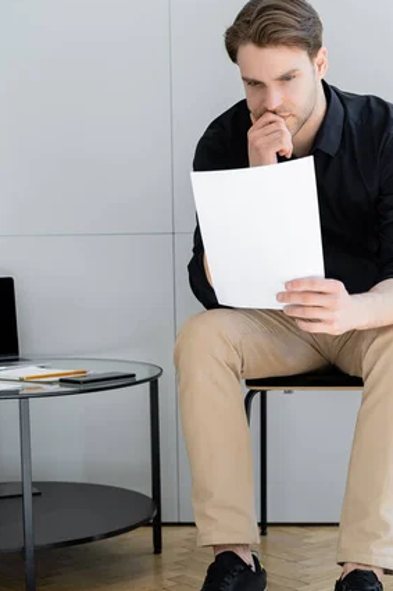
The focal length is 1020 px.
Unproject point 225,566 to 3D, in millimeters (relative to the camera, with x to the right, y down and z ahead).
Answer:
(56, 517, 1935)

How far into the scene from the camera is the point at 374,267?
7.33 feet

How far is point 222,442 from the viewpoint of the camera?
198 centimetres

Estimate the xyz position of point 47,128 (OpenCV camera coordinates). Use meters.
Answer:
(-0.42, -0.47, 2.87)

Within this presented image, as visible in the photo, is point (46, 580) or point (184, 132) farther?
point (184, 132)

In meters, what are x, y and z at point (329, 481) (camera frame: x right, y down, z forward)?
(0.38, 0.52, 2.86)

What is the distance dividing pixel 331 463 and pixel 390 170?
1.04m

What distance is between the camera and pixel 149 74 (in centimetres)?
284

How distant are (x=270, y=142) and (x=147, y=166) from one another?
884 mm

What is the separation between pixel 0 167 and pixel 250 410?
38.8 inches

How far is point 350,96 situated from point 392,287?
1.78ft

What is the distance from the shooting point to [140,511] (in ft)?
7.89

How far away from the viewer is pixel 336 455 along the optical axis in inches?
113

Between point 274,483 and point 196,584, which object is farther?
point 274,483

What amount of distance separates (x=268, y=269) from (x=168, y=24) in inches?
50.8

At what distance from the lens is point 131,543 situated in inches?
106

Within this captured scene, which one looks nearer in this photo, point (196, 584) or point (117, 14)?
point (196, 584)

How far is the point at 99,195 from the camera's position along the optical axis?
286cm

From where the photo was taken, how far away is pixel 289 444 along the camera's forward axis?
113 inches

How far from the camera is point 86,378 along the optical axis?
227 centimetres

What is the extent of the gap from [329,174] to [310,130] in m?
0.10
